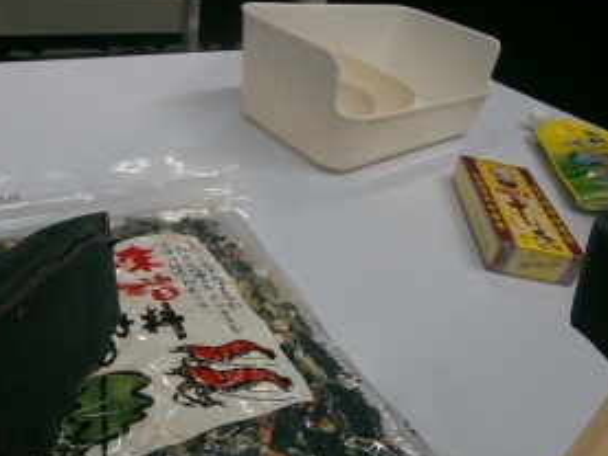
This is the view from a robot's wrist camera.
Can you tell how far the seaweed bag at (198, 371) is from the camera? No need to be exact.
Maybe 17 centimeters.

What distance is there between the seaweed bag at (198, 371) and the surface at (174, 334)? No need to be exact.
roughly 2 centimeters

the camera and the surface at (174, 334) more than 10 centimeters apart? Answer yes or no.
Yes

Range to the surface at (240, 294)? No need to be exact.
21 centimeters, roughly.

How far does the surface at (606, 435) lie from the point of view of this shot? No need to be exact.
The surface at (606, 435) sits about 23 centimeters away.

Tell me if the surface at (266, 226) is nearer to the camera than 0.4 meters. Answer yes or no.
Yes

